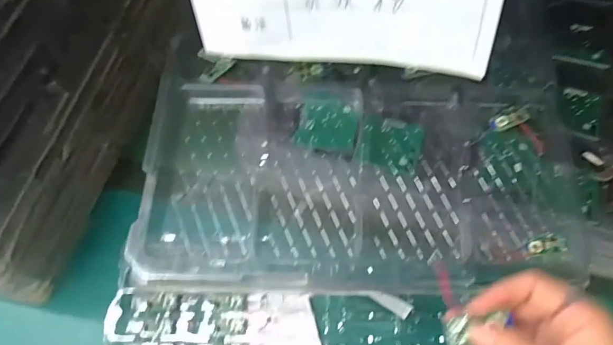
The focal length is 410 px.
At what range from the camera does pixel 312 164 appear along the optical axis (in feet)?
1.326

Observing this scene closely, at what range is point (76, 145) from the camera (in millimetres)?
535

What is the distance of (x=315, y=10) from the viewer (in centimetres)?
15.0

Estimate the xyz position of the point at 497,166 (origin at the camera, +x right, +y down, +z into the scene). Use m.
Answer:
(0.186, -0.006, 0.382)

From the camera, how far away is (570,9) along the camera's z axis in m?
0.460

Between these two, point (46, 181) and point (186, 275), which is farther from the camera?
point (46, 181)

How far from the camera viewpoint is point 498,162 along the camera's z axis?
38.5cm

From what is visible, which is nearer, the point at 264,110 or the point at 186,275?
the point at 186,275

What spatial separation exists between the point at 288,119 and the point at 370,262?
16.6cm

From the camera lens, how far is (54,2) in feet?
1.595

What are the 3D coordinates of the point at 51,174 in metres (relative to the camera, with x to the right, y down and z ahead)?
(-0.279, 0.004, 0.503)

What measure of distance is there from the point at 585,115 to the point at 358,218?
0.266 m

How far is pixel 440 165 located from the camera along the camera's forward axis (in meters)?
0.388

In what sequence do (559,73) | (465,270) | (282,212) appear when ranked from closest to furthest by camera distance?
1. (465,270)
2. (282,212)
3. (559,73)

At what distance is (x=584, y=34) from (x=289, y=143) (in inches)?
14.22

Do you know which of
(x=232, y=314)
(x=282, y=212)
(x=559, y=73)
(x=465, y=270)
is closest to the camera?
(x=465, y=270)

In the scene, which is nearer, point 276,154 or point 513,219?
point 513,219

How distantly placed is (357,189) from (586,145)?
234mm

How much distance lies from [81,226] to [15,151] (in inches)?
5.47

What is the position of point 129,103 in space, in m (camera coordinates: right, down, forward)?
(-0.231, -0.089, 0.599)

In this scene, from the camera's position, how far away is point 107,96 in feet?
1.844

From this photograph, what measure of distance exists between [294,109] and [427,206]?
16.5cm

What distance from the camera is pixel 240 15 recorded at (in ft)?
0.509
